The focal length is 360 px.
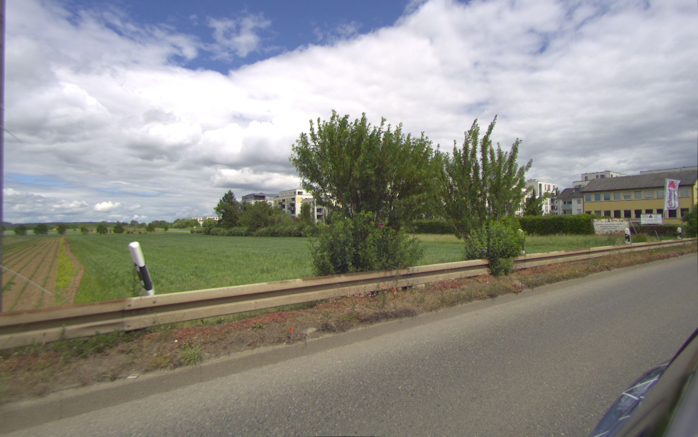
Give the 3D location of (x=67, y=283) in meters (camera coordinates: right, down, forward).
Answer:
(-13.85, 3.31, 18.04)

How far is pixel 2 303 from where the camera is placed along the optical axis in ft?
47.7

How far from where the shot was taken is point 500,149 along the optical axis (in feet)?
26.0

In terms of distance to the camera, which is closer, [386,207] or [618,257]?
[386,207]

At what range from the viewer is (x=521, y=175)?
8579mm

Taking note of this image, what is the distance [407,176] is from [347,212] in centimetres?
114

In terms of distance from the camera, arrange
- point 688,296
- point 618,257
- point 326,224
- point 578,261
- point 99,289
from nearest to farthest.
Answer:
1. point 326,224
2. point 688,296
3. point 578,261
4. point 618,257
5. point 99,289

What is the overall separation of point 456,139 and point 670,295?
5.31 metres

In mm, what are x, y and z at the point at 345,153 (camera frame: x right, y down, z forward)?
(11, -919, 5656)

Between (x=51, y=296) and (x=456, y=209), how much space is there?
18.1 metres

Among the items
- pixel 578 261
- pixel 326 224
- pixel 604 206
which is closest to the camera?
pixel 326 224

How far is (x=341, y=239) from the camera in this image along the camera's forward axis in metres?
5.60

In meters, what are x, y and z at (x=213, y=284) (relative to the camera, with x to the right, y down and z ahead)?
(-5.55, 2.83, 15.25)

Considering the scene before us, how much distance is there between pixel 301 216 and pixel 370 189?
1656 millimetres

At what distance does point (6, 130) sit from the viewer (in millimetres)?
3153

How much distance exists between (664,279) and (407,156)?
8.19m

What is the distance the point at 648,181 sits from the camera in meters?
64.9

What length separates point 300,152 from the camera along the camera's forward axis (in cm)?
593

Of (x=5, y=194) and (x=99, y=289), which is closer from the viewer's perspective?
(x=5, y=194)

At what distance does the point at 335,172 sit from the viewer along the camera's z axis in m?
5.97

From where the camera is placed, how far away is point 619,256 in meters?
11.5

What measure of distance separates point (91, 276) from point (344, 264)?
20897mm

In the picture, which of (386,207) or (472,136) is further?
(472,136)
